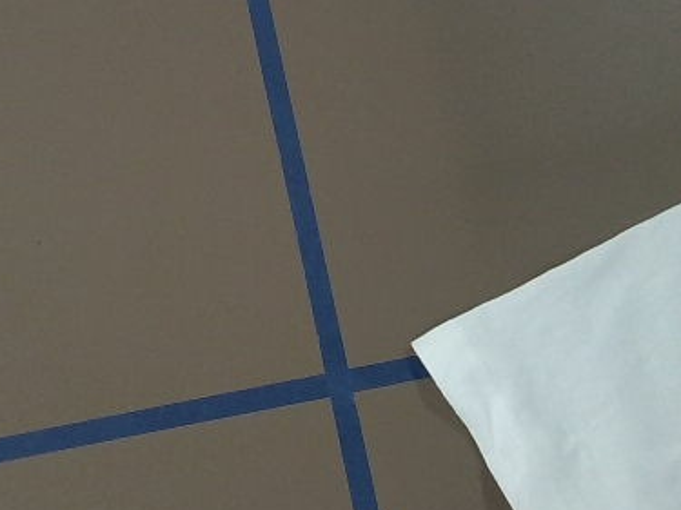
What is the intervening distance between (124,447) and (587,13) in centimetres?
27.7

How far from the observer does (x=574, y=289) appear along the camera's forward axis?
36.3cm

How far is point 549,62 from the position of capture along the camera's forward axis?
38.3 centimetres

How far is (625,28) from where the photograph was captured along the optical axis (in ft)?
1.272

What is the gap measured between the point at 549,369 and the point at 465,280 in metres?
0.049

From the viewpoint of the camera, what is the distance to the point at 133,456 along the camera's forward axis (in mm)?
341

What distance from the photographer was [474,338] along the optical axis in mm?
356

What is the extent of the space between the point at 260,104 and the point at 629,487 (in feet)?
0.721

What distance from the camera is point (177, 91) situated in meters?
0.372

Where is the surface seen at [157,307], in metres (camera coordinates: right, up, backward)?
(-0.078, -0.022, -0.353)

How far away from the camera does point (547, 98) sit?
380 mm

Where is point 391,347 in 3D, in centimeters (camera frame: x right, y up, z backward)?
(2.1, -3.9, -35.5)

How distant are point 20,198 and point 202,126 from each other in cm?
8.6

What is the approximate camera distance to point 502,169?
372mm

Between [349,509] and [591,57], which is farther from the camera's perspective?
[591,57]

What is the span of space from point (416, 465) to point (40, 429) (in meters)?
0.155

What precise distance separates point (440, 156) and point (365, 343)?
0.088 m

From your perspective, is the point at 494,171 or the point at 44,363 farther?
the point at 494,171

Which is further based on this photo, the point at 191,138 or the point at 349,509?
the point at 191,138

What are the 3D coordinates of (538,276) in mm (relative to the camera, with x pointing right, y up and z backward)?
(83, -9, -364)

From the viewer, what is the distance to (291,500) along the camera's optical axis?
1.120 ft
